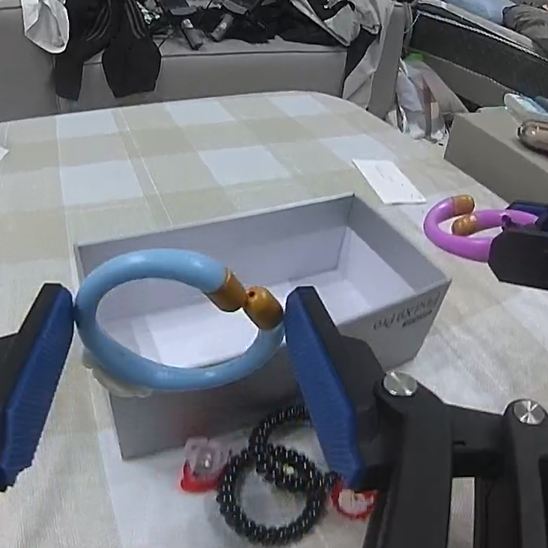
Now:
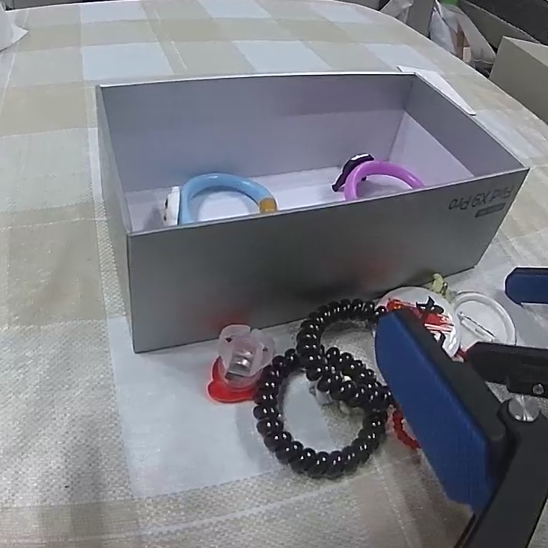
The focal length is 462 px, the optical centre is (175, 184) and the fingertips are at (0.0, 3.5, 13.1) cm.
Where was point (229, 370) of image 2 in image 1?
[195, 470]
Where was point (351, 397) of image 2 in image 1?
[295, 484]
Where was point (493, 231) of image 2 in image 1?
[426, 330]
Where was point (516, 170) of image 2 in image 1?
[439, 282]
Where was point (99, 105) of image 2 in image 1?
[76, 254]
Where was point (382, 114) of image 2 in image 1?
[327, 231]
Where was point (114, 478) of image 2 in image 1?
out of view
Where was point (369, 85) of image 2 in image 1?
[315, 210]
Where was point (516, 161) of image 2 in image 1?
[441, 273]
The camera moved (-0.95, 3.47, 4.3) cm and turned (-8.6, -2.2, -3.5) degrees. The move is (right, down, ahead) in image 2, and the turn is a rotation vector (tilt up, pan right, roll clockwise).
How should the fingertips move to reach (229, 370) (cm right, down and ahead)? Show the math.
In image 1: (195, 470)
Lens distortion: too large to triangulate
Depth: about 15.0 cm
Right of the camera: about 1.8 cm
Down from the camera: about 6.4 cm
Offset = (right, down, depth) - fingertips = (1.8, 6.4, 15.0) - (0.0, 3.5, 13.1) = (1.8, 2.9, 1.9) cm
Between the fingers? no
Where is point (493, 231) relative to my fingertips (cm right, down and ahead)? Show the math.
In image 1: (426, 330)
Lens distortion: too large to triangulate
Depth: about 18.6 cm
Right of the camera: about 15.5 cm
Down from the camera: about 2.3 cm
Offset = (right, down, depth) - fingertips = (15.5, 2.3, 18.6) - (0.0, 3.5, 13.1) = (15.5, -1.2, 5.5) cm
Between the fingers? no
